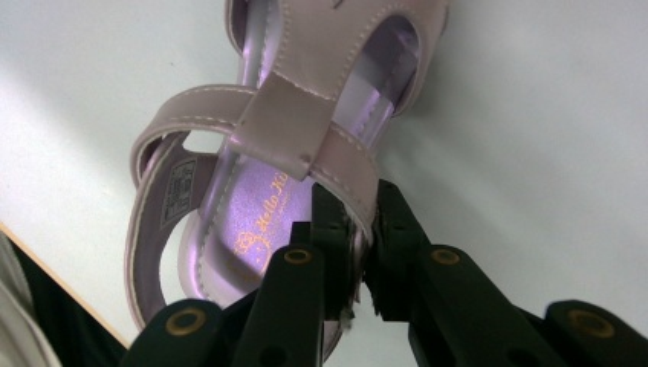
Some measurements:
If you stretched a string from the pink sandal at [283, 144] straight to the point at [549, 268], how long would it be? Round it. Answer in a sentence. In the real scene, the pink sandal at [283, 144] and the point at [549, 268] are separated by 13 cm, point to point.
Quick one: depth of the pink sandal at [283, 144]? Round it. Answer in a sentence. The scene depth at the pink sandal at [283, 144] is 7 cm.
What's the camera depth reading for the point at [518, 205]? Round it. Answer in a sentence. Seen from the camera, the point at [518, 205] lies at a depth of 14 cm.
